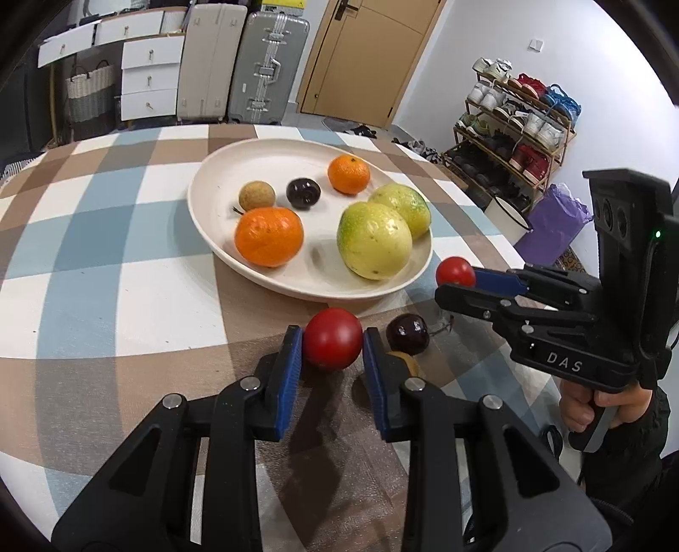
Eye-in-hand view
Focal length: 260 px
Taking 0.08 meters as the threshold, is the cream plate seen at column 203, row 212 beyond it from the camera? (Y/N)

Y.

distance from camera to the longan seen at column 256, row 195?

0.214 meters.

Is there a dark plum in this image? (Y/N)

Y.

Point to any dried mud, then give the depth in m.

The camera can't see the dried mud from here.

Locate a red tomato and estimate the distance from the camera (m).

column 332, row 345, 0.131 meters

